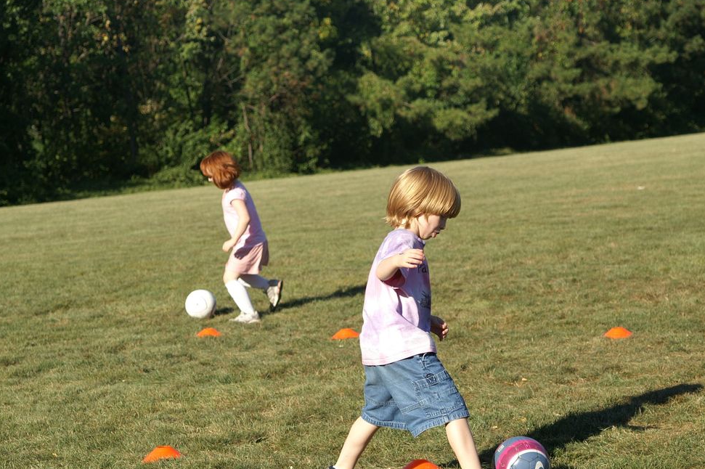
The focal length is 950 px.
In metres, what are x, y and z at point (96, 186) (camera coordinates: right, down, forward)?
(-11.28, -2.09, 41.94)

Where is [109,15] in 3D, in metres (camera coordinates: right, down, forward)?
(-11.17, -10.08, 43.86)

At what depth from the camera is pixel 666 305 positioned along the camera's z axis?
8302 mm

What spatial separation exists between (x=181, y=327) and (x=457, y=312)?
8.45ft

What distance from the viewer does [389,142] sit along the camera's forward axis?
2036 inches

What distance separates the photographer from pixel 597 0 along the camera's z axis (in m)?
59.4

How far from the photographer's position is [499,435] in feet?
16.9

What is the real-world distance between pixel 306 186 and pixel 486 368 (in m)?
25.6

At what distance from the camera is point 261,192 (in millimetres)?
31196

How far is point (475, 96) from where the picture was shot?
174 ft

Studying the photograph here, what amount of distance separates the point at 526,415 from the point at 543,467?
1.19 metres

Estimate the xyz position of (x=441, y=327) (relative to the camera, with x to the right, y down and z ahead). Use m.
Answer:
(0.43, 0.45, 4.56)

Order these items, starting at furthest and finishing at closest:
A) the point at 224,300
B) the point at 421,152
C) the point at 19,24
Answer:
the point at 421,152, the point at 19,24, the point at 224,300

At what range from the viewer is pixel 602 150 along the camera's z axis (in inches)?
1554

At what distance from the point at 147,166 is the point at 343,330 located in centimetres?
3859

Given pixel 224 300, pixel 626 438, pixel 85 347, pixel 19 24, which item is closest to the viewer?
pixel 626 438

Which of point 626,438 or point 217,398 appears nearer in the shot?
point 626,438

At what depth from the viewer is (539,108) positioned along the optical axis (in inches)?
2168

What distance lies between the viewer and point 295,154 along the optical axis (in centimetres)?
4791

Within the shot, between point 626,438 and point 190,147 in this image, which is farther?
point 190,147

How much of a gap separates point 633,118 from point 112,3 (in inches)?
1210

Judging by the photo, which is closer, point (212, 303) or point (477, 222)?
point (212, 303)

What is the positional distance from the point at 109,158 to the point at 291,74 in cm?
963
